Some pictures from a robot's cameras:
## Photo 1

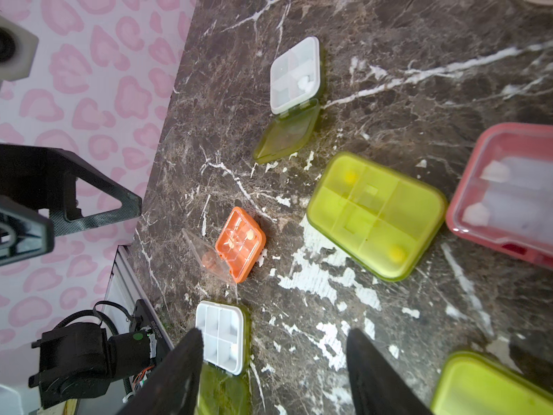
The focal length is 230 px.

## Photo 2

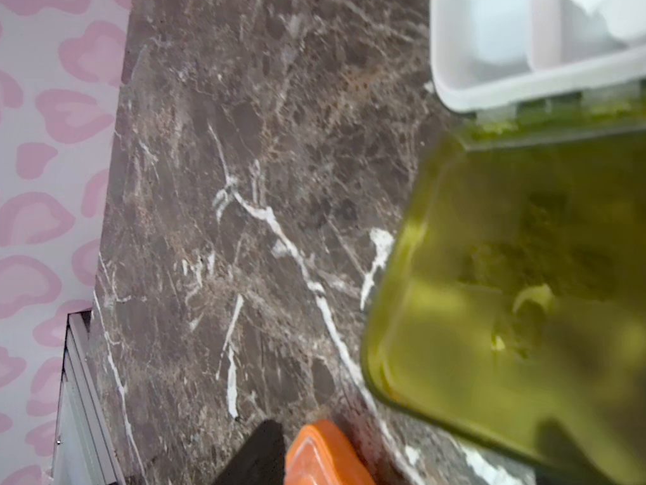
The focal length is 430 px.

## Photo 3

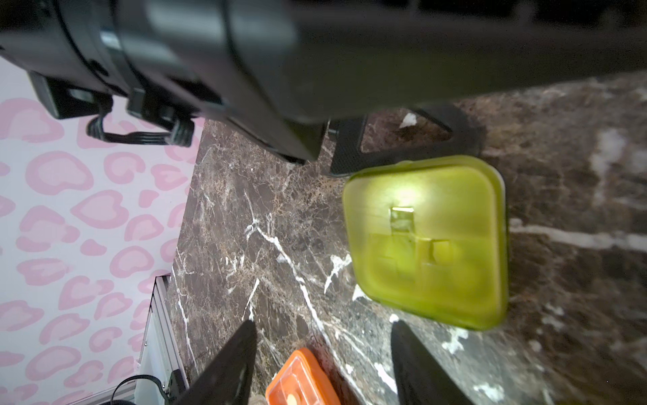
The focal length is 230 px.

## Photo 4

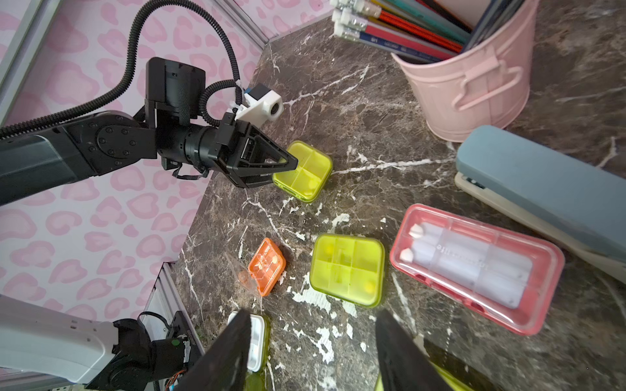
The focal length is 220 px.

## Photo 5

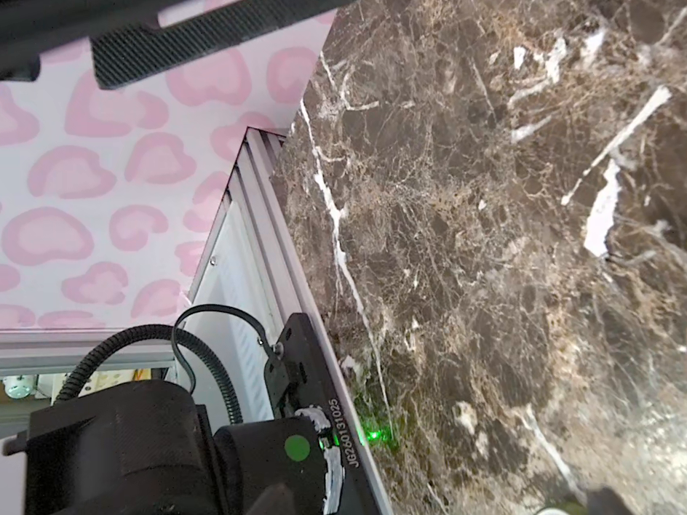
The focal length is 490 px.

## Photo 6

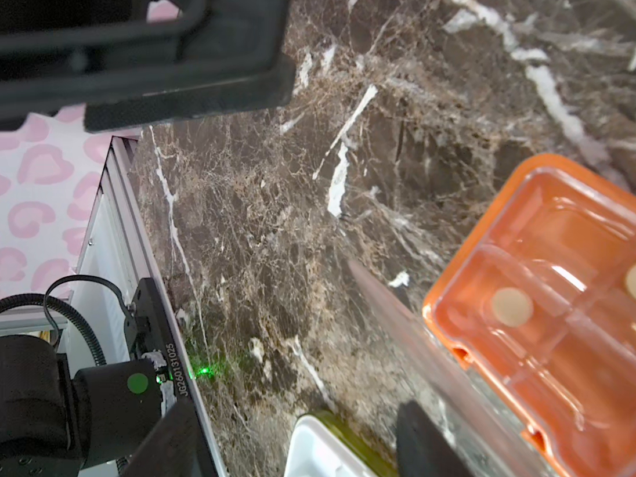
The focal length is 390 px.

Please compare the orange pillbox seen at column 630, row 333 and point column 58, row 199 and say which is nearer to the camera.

the orange pillbox seen at column 630, row 333

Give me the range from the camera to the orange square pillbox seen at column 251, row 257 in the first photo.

approx. 0.265 m

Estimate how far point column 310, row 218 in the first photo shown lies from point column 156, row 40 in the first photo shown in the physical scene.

approx. 0.598 m

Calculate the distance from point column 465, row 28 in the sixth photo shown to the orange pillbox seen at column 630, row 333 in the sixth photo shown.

approx. 0.111 m

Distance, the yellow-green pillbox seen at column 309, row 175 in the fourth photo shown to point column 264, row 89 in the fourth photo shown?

approx. 0.144 m

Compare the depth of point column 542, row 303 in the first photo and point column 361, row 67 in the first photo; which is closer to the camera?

point column 542, row 303 in the first photo

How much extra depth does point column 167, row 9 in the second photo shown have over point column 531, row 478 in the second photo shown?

approx. 0.209 m

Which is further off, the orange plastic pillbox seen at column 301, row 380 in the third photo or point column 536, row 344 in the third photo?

the orange plastic pillbox seen at column 301, row 380 in the third photo

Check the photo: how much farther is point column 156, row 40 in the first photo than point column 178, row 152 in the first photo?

approx. 0.084 m

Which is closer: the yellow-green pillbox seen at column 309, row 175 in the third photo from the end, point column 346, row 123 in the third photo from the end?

the yellow-green pillbox seen at column 309, row 175 in the third photo from the end

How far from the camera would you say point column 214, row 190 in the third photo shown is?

approx. 0.341 m

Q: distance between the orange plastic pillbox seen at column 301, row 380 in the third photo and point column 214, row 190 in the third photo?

approx. 0.265 m

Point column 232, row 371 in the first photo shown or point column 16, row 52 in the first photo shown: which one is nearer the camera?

point column 16, row 52 in the first photo shown

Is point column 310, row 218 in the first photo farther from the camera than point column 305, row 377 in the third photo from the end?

no

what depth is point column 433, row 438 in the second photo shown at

approx. 0.140 m

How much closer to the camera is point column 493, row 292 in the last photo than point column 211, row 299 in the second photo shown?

0.138 m

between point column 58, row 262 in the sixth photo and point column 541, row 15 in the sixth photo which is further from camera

point column 58, row 262 in the sixth photo

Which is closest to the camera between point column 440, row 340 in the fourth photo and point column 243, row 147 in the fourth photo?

point column 440, row 340 in the fourth photo

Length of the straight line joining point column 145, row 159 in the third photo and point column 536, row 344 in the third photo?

approx. 0.553 m

